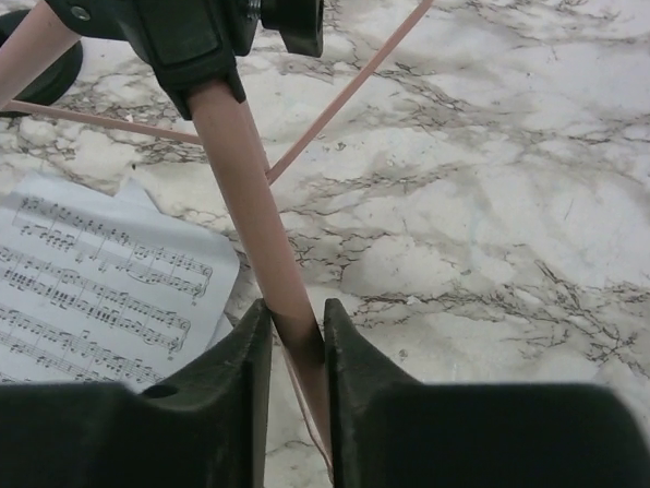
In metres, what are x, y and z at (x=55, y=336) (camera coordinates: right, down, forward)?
(-0.197, 0.068, 0.305)

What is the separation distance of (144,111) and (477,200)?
0.937 feet

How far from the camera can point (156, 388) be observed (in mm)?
74

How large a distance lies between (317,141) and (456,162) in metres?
0.110

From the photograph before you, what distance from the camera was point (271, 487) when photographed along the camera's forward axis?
10.48 inches

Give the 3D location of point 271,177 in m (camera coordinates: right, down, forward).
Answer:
(-0.043, -0.052, 0.337)

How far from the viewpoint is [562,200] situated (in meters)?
0.317

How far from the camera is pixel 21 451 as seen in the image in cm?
3.1

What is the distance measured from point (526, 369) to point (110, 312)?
292 mm

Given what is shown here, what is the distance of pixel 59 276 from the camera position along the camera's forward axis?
1.049ft

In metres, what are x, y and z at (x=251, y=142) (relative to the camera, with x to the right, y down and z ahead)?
(-0.022, -0.030, 0.127)

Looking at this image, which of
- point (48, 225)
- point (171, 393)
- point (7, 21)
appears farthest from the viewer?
point (7, 21)

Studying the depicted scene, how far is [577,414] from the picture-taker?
0.032 metres

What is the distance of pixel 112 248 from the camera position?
0.323m

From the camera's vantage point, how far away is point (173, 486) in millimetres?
50

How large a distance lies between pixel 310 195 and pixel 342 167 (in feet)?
0.114

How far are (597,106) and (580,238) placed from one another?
0.116m

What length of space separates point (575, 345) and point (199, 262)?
0.264m

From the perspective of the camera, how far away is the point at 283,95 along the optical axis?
0.363 meters

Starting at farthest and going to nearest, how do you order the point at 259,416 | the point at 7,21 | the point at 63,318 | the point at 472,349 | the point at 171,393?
the point at 7,21, the point at 63,318, the point at 472,349, the point at 259,416, the point at 171,393

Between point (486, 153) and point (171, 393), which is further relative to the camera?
point (486, 153)

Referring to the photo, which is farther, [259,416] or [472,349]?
[472,349]
